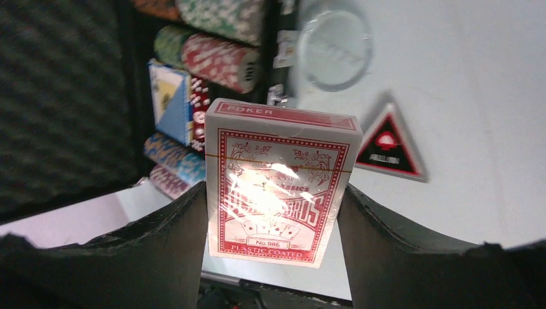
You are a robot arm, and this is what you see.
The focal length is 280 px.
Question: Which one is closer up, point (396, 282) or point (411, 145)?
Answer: Point (396, 282).

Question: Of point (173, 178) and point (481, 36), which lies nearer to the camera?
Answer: Point (481, 36).

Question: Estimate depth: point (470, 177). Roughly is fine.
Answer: 8 inches.

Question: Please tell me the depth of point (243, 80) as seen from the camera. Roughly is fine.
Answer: 10 inches.

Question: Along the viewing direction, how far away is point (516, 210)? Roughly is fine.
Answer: 8 inches.

